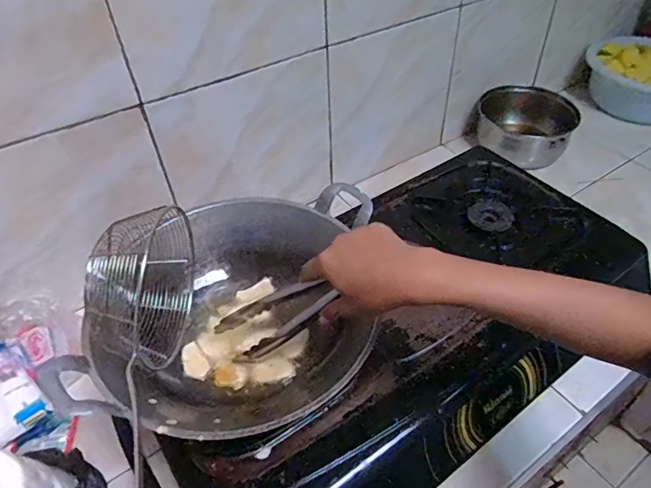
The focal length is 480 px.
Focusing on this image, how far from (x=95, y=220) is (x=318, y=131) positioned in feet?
1.30

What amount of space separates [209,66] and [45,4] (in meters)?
0.19

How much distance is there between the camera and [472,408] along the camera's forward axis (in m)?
0.57

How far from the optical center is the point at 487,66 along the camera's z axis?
1287 mm

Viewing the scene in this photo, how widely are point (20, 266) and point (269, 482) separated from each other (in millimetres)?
478

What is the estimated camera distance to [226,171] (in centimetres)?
80.6

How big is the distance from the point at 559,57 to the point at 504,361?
93.4cm

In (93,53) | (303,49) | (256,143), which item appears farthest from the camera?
(256,143)

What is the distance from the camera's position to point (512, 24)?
3.728 feet

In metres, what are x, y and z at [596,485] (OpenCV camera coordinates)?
(0.752, 0.671, 1.276)

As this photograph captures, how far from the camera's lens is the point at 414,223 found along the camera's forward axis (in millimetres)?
759

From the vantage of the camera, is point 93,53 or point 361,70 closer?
point 93,53

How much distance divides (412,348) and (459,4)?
64.3cm

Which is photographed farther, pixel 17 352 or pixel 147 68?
pixel 17 352

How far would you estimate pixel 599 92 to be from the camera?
1.18m

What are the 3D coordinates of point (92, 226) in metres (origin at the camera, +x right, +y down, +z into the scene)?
(-0.339, -0.026, 0.721)

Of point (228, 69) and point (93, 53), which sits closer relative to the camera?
point (93, 53)

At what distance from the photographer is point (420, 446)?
0.53 meters

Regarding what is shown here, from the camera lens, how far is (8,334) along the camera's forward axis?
74.3 centimetres

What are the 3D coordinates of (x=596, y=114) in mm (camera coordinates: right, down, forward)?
(661, -315, 1134)

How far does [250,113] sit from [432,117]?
425 mm

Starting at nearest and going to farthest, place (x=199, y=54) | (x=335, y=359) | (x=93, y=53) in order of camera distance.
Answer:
(x=335, y=359)
(x=93, y=53)
(x=199, y=54)

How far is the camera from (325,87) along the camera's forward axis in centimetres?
82.4
